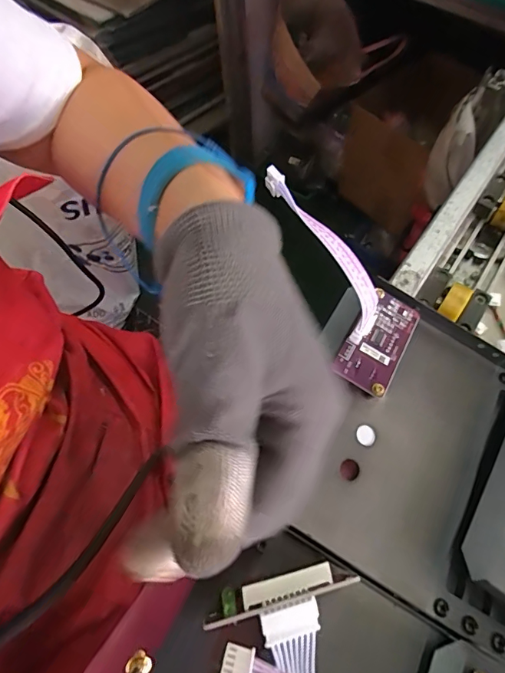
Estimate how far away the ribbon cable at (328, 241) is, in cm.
24.8
